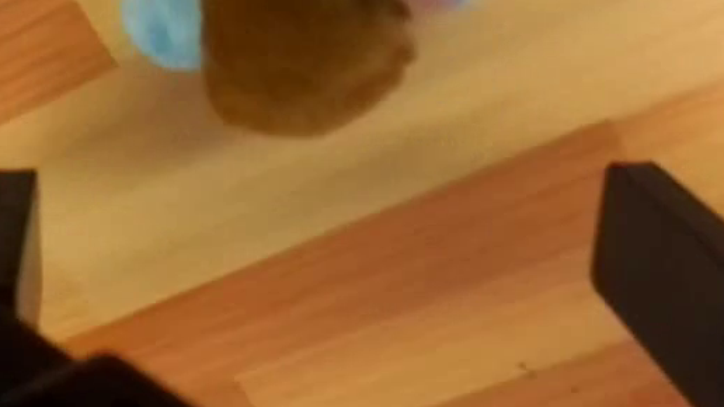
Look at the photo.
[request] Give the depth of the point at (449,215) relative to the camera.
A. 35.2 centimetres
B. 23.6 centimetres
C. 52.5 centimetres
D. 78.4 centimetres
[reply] B
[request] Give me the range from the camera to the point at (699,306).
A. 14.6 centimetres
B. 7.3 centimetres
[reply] A
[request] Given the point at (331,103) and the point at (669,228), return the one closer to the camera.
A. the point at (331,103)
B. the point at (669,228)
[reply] B
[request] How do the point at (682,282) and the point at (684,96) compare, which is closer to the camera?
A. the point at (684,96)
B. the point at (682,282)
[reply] B
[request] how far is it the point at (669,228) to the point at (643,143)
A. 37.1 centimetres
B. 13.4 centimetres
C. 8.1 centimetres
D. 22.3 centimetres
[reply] C
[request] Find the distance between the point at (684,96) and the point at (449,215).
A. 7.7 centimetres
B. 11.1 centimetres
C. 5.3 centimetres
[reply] C
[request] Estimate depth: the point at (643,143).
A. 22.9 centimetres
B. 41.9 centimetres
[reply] A
